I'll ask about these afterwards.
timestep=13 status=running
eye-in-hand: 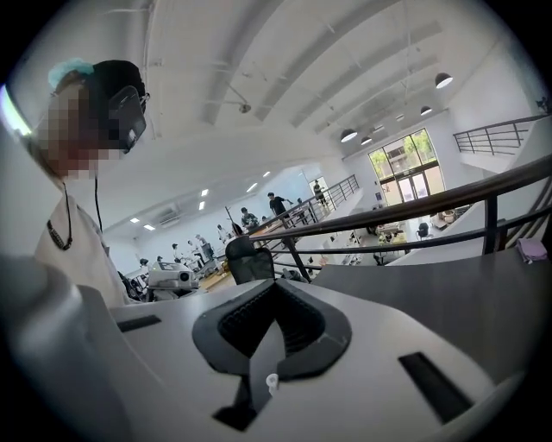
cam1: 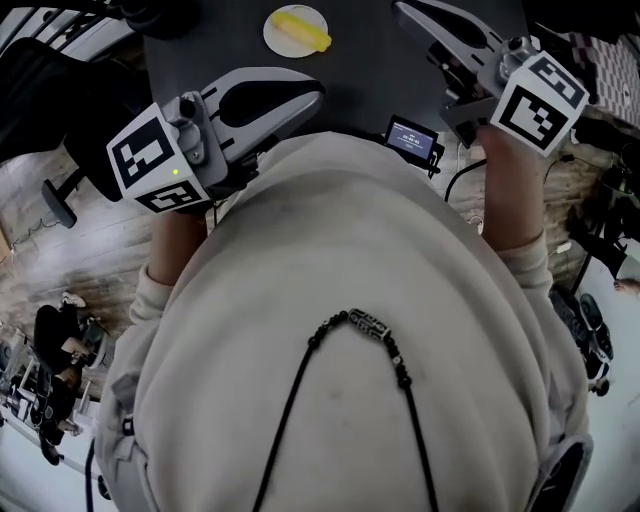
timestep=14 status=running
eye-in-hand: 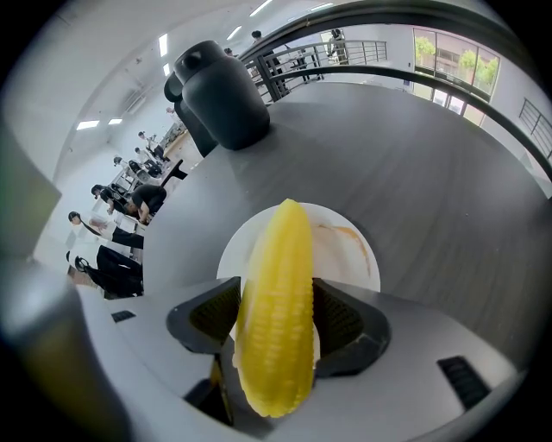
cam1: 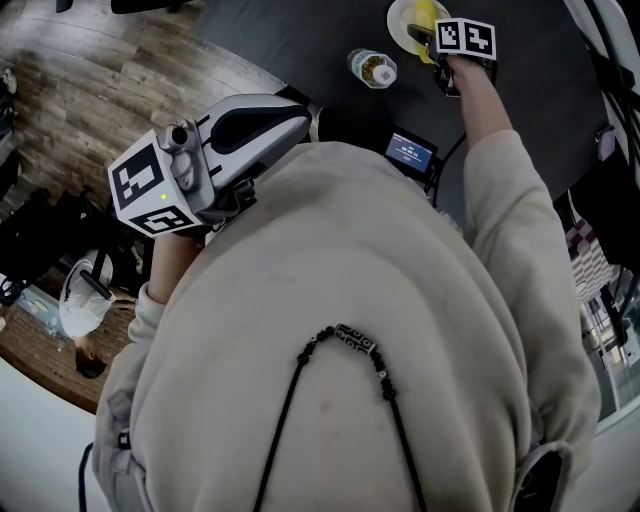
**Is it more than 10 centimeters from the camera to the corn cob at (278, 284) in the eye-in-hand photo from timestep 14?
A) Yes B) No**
B)

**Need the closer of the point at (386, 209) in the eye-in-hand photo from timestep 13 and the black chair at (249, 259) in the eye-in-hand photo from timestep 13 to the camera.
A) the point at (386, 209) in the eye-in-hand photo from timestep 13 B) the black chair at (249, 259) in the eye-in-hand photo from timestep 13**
A)

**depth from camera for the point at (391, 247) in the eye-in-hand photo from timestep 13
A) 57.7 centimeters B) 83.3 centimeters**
A)

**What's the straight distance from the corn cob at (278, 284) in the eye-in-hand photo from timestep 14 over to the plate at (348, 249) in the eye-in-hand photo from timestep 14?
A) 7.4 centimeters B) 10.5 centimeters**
A)

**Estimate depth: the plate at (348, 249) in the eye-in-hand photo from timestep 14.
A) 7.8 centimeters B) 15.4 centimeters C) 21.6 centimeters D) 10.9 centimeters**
D)

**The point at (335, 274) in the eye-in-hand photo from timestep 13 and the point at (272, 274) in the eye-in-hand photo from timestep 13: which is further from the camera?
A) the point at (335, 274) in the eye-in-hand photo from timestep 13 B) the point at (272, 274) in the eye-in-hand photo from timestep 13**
B)

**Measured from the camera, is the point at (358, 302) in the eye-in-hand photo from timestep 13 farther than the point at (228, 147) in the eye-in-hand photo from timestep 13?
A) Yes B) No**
B)

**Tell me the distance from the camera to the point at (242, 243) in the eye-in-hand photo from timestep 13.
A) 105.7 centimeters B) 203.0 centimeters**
A)

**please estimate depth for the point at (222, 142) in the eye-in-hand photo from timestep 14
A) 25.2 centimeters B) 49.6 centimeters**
A)

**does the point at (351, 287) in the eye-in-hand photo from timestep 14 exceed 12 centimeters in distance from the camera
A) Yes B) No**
B)

